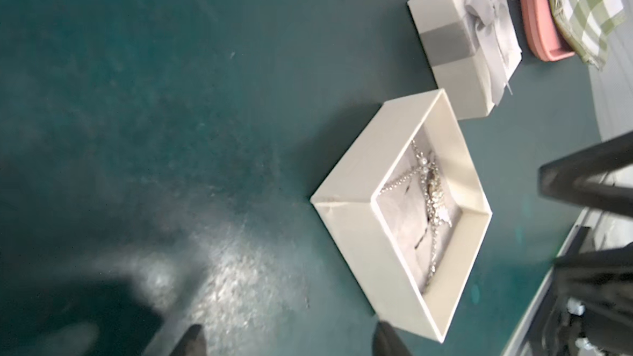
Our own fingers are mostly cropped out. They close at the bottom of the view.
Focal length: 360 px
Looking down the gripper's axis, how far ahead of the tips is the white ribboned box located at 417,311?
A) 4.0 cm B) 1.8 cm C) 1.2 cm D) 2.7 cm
A
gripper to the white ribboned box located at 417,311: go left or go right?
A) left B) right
B
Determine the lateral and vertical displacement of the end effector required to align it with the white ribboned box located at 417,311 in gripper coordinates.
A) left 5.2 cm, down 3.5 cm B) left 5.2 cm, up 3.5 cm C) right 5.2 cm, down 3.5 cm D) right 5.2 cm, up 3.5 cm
C
